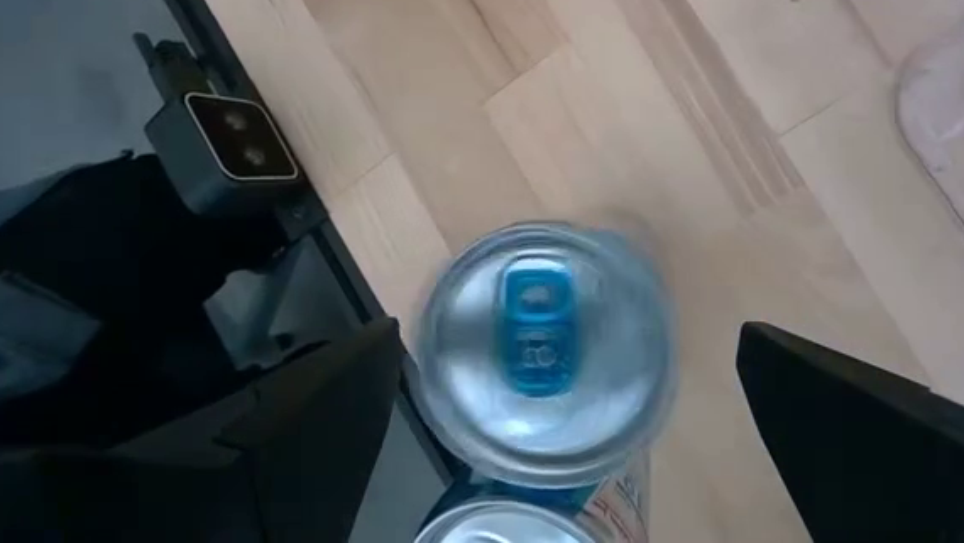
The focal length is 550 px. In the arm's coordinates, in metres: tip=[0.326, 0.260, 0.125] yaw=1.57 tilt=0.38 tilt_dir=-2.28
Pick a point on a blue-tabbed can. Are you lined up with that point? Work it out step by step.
Blue-tabbed can: pixel (543, 349)
Where the gripper would land: (585, 318)
Gap right in the picture ≈ -0.009 m
Gap up in the picture ≈ -0.007 m
Picture right, in the arm's axes = (cos(yaw), sin(yaw)) = (cos(1.57), sin(1.57)) = (0.001, 1.000)
Picture up, in the arm's axes = (-sin(yaw), cos(yaw)) = (-1.000, 0.001)
Move = gap right × picture right + gap up × picture up = -0.009 × (0.001, 1.000) + (-0.007) × (-1.000, 0.001) = (0.007, -0.009) m
Target = tip + move = (0.326, 0.260) + (0.007, -0.009) = (0.333, 0.251) m
Distance to move = √(0.007² + (-0.009)²) = 0.011 m
Lined up (within 0.02 m)? 0.011 < 0.02, so yes
